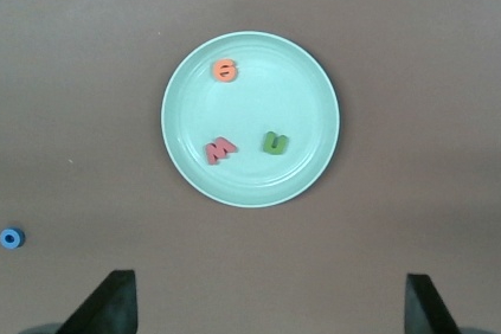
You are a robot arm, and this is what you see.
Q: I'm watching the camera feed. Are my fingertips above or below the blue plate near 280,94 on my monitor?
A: Below.
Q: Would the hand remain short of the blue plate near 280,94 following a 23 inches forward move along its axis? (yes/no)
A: No.
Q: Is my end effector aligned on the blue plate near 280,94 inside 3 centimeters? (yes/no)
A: No.
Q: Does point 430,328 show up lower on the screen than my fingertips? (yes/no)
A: Yes.
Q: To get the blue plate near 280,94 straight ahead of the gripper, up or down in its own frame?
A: Up.
